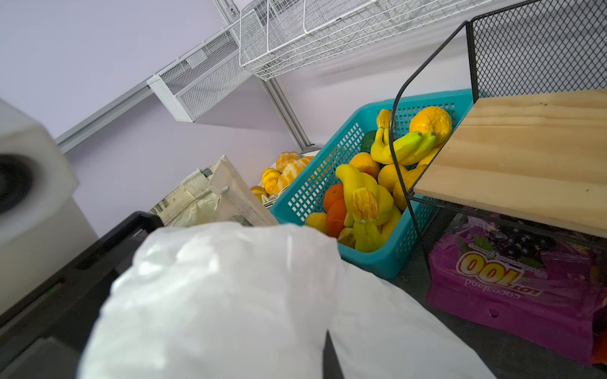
Operator: Which is closer to the camera if you compare pixel (187,152) and pixel (120,229)?
Robot: It looks like pixel (120,229) is nearer.
Operator: Which is closer to the camera if you compare pixel (23,88) and pixel (34,342)?
Robot: It looks like pixel (34,342) is nearer.
Operator: Give the depth of pixel (151,84) relative to the camera.
Robot: 59.1 centimeters from the camera.
Operator: Estimate depth: pixel (32,52).
Robot: That's 51.2 centimeters.
Operator: Depth of pixel (18,31) from the viewer?
Robot: Looks like 49.8 centimeters.
Operator: I'm wondering how far pixel (151,84) is from pixel (18,31).
Robot: Approximately 22.2 centimeters.
